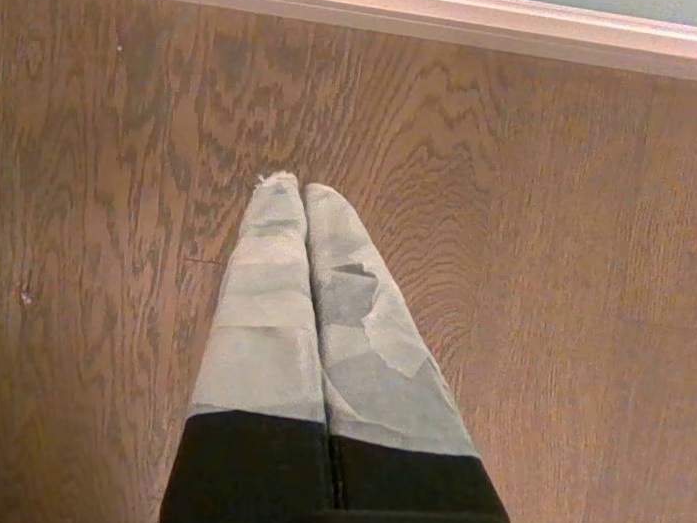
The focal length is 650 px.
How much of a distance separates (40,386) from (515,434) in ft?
1.393

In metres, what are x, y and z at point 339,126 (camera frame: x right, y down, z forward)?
(-0.010, -0.117, 0.562)

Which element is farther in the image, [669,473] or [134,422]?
[669,473]

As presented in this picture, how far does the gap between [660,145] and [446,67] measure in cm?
20.5

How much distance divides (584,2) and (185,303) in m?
0.384

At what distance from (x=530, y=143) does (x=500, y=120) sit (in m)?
0.034

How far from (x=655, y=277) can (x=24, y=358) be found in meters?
0.565

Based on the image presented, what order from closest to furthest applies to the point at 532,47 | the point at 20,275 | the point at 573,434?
1. the point at 20,275
2. the point at 532,47
3. the point at 573,434

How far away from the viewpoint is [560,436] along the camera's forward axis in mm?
626

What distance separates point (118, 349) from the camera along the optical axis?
542 mm

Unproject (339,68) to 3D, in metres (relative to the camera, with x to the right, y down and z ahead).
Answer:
(-0.010, -0.166, 0.558)

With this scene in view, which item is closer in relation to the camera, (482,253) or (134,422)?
(134,422)

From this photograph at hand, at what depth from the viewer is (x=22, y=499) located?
53.6cm

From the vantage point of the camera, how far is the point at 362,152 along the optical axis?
567mm

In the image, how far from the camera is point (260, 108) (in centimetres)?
54.8

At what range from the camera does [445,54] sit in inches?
22.58

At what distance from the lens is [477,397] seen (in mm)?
607

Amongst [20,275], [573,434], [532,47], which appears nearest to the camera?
[20,275]

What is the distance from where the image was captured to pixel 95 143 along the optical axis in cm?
52.4

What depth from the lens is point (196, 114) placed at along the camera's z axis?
0.538 m

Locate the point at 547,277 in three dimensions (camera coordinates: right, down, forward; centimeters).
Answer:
(17.1, 1.4, 61.0)

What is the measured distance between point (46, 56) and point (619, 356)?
1.876 ft
